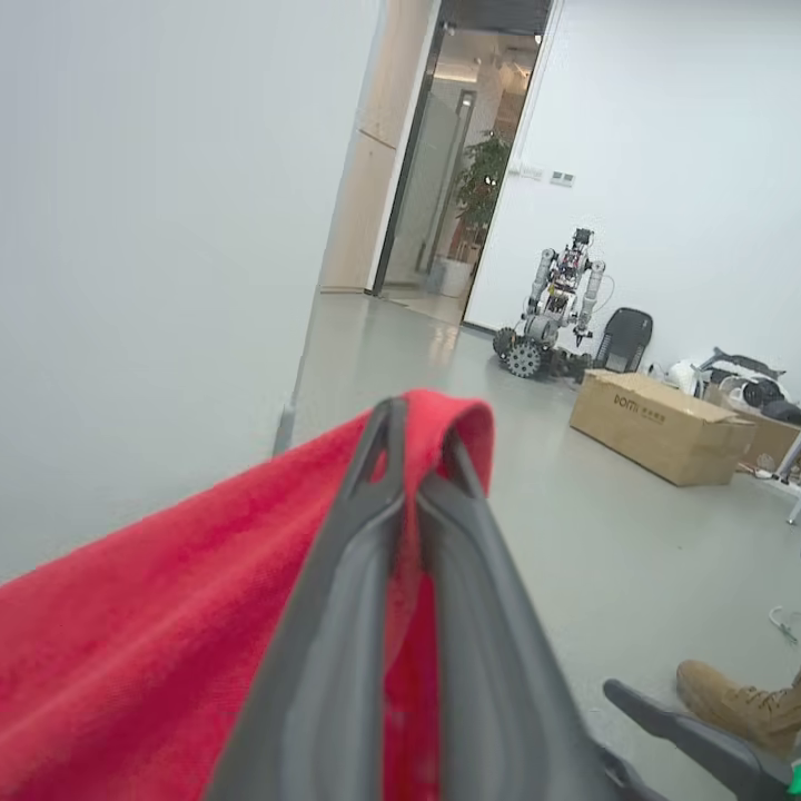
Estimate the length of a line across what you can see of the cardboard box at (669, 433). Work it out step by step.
Actual size ≈ 65.0 cm
Endpoints: (579, 396), (739, 462)
Size in the image = √((739 − 579)² + (462 − 396)²) = 173 px
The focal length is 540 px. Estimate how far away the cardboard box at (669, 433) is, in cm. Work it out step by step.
Depth = focal length × actual size / size in the image = 540 × 65.0 / 173 = 202.9 cm
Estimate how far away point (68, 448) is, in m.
0.779
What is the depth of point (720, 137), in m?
2.853
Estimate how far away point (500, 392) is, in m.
2.635
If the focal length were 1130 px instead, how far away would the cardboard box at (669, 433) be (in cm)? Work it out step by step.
Depth = focal length × actual size / size in the image = 1130 × 65.0 / 173 = 424.6 cm
